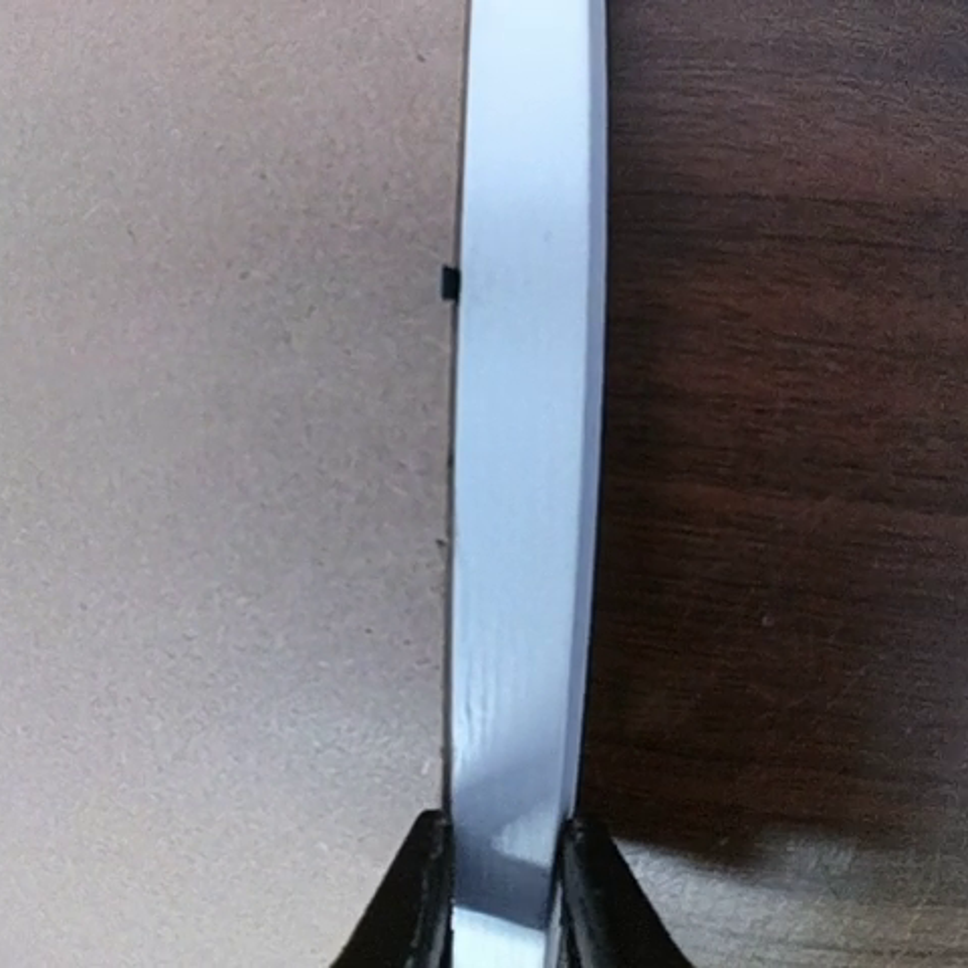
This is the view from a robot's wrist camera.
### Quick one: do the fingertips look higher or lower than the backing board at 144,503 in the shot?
lower

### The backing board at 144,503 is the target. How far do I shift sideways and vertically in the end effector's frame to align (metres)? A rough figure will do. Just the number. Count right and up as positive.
-0.07, 0.04

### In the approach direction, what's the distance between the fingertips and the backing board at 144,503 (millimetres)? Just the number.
39

